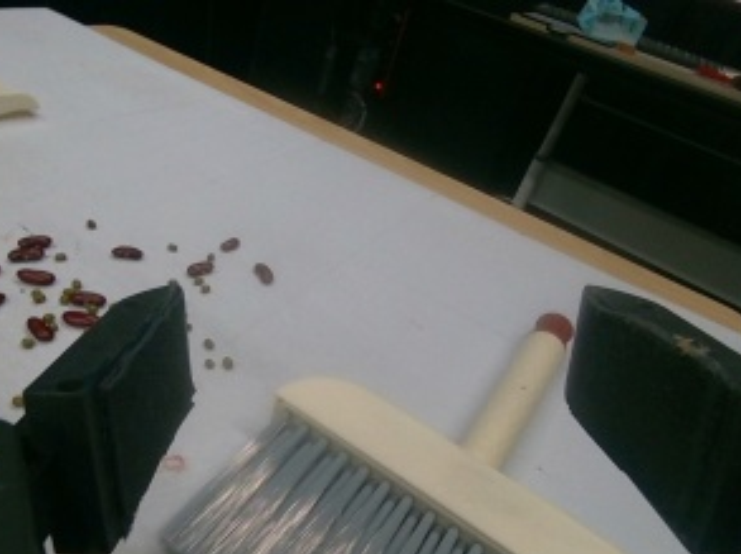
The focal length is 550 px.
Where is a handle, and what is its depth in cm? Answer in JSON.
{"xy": [502, 421], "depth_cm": 26.5}
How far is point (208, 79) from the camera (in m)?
0.624
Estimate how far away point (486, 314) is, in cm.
34.6
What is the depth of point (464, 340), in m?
0.320
